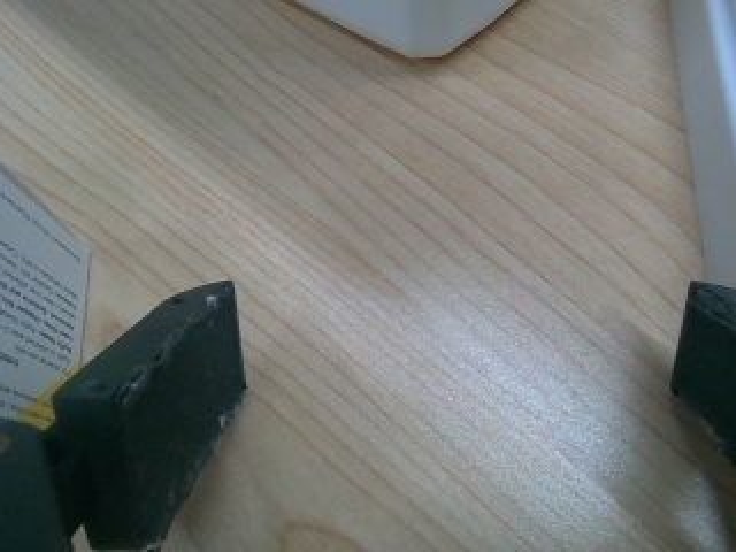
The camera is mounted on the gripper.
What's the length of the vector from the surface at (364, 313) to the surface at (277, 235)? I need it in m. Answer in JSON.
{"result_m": 0.030}
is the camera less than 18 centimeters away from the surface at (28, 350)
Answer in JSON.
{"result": true}
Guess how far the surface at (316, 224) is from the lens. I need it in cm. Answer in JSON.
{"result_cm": 12.1}
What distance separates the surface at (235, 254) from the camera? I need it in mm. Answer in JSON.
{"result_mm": 120}
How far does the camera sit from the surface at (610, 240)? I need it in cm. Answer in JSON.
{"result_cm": 11.2}
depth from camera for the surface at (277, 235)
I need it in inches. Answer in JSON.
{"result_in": 4.8}
